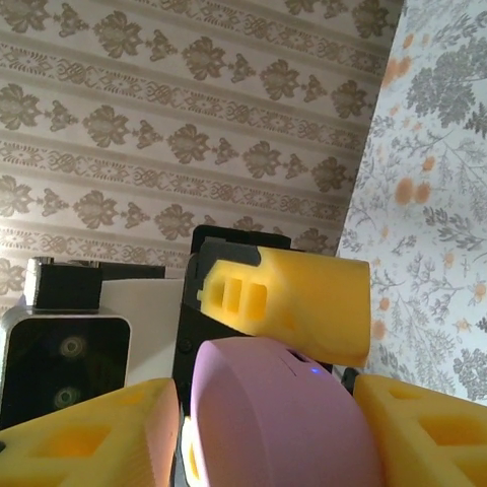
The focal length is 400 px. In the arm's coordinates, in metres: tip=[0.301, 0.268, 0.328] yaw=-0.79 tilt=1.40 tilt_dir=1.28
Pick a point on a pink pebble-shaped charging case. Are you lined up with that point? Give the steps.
Pink pebble-shaped charging case: pixel (276, 421)
Going straight down, the gripper lands at: (265, 394)
Offset right in the image ≈ 0.021 m
Offset up in the image ≈ -0.010 m
Image right, in the arm's axes = (cos(yaw), sin(yaw)) = (cos(-0.79), sin(-0.79)) = (0.704, -0.710)
Image up, in the arm's axes = (-sin(yaw), cos(yaw)) = (0.710, 0.704)
Move = offset right * image right + offset up * image up = 0.021 * (0.704, -0.710) + (-0.010) * (0.710, 0.704) = (0.008, -0.022) m
Target = tip + move = (0.301, 0.268) + (0.008, -0.022) = (0.309, 0.246) m
Distance to move = sqrt(0.008^2 + (-0.022)^2) = 0.023 m
Lined up (within 0.02 m)? 0.023 >= 0.02, so no
